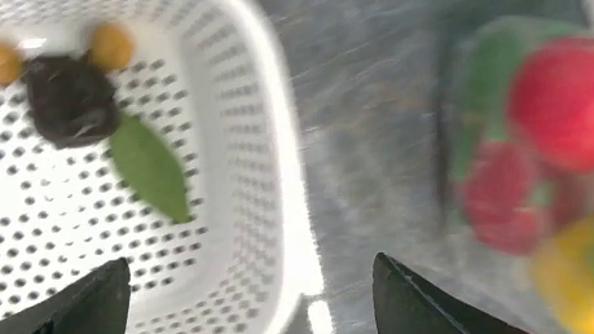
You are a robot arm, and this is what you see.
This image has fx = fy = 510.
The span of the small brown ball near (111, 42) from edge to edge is 26 mm.
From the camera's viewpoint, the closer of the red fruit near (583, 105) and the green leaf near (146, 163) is the red fruit.
